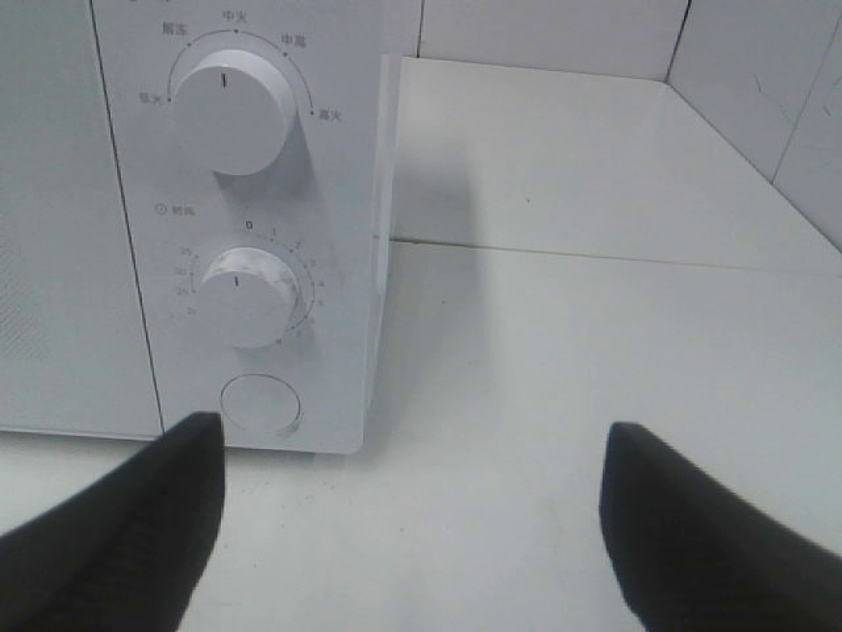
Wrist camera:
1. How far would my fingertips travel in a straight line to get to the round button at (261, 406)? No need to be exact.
19 cm
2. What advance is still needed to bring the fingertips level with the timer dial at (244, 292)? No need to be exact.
13 cm
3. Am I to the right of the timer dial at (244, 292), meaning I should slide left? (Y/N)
Y
